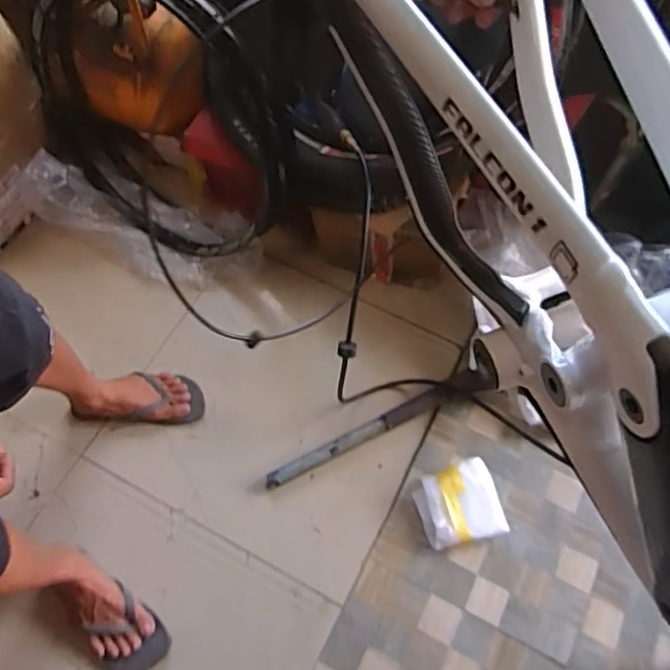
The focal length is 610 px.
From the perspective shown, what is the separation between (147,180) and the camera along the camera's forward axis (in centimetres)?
147.5

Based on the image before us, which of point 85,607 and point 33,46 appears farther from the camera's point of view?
point 33,46

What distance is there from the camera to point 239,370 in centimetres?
136.7

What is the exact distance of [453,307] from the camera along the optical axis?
137.7 centimetres

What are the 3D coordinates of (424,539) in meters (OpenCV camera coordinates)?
(0.173, 0.396, 1.180)

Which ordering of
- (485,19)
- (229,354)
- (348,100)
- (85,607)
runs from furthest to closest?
(229,354), (348,100), (85,607), (485,19)

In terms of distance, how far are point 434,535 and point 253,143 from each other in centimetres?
88.5

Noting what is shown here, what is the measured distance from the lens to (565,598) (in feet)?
3.735

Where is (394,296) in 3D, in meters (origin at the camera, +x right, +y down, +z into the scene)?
(0.137, -0.090, 1.413)

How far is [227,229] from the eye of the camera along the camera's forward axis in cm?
140.0

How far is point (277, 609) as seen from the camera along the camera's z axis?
110.8cm

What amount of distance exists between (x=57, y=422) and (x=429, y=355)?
791 mm

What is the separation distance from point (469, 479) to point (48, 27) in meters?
1.258

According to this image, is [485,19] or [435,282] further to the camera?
[435,282]

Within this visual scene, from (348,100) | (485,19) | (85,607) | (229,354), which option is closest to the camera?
(485,19)

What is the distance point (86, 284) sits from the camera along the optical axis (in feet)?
4.693

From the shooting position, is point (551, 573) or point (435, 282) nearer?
point (551, 573)

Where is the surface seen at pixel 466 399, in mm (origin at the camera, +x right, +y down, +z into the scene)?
(279, 138, 1301)

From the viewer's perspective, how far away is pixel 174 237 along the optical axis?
1434mm

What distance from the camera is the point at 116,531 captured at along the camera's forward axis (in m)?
1.157

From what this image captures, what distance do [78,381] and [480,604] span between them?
0.840 meters

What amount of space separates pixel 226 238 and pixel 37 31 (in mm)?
545

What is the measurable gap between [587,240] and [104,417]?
3.730 feet
